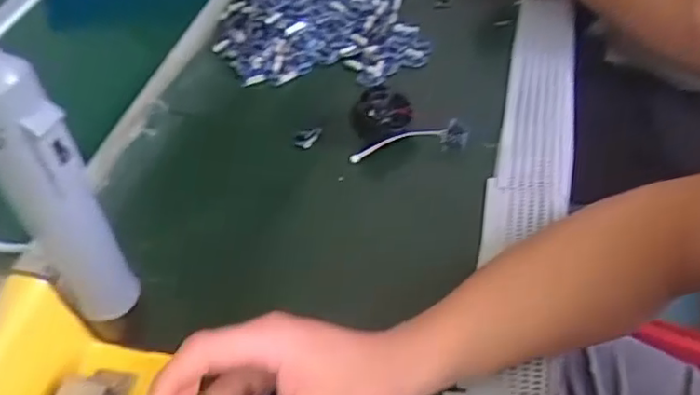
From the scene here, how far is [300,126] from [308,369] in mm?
343

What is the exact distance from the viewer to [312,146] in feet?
2.020

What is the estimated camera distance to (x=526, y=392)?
40.2 centimetres

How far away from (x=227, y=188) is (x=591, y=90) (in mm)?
517

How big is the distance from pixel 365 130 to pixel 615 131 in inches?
17.57

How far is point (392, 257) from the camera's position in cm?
59.0

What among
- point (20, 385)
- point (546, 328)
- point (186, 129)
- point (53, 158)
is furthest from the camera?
point (186, 129)

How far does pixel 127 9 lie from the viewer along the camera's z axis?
1145 mm

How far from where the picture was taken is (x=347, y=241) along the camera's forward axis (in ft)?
1.919

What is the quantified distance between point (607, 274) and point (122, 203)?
39.7 cm

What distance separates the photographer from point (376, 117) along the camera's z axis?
1.916ft

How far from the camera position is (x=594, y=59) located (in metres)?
0.819

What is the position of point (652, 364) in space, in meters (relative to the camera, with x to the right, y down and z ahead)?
(0.266, 0.147, 0.565)

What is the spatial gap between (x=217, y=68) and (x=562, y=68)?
36.7 cm

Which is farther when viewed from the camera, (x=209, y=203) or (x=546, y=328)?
(x=209, y=203)

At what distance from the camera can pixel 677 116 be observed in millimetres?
844

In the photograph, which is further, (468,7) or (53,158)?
(468,7)

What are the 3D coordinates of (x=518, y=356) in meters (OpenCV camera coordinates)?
(0.101, 0.095, 0.385)

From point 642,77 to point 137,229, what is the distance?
0.655 m

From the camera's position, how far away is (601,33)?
79.7cm

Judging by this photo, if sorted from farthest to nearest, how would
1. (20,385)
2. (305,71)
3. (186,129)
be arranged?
(305,71) > (186,129) > (20,385)

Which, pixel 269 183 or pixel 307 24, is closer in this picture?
pixel 269 183

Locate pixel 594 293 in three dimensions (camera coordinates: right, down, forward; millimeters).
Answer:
(145, 57, 380)
